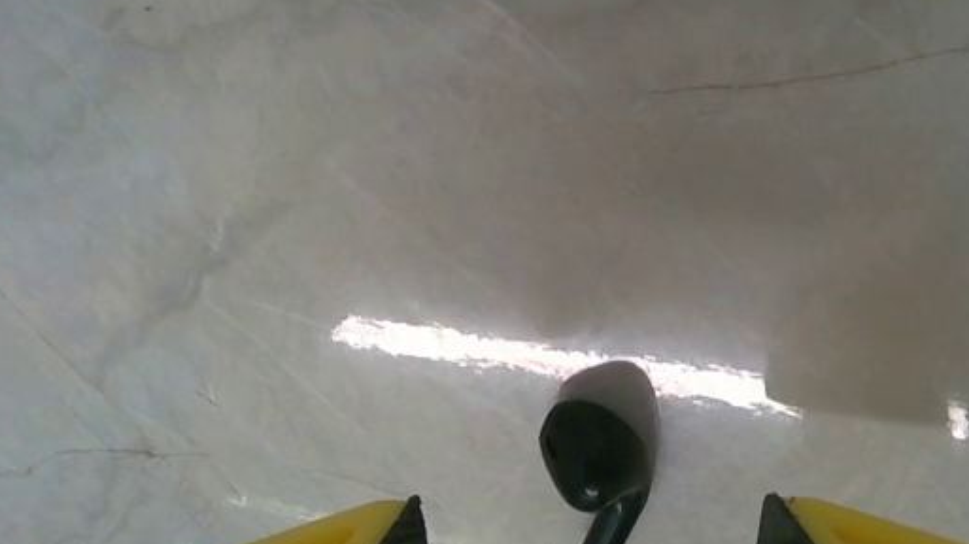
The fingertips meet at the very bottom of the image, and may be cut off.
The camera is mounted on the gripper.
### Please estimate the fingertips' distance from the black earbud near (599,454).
0.016 m

